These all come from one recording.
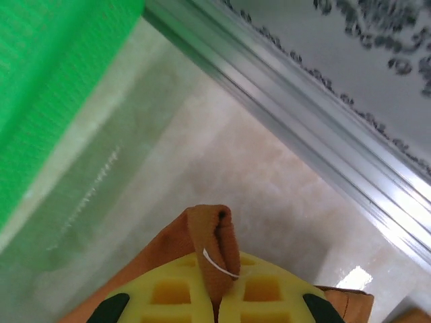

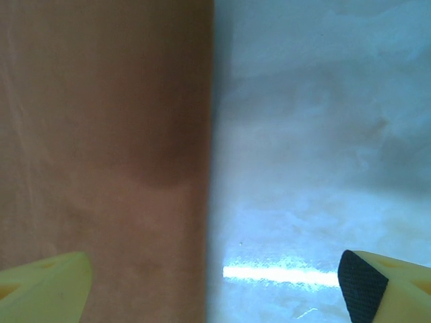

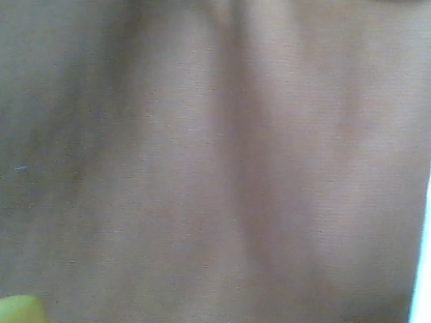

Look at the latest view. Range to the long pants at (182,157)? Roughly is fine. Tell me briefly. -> About 13 centimetres.
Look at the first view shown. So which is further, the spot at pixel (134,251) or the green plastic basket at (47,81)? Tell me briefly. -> That would be the spot at pixel (134,251).
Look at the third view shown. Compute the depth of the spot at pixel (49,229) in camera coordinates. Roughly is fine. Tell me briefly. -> 14 centimetres or so.
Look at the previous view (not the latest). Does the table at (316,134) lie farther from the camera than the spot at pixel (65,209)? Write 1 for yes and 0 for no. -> 0
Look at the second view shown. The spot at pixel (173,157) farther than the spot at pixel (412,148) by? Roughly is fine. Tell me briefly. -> The spot at pixel (173,157) is 3 centimetres farther back.
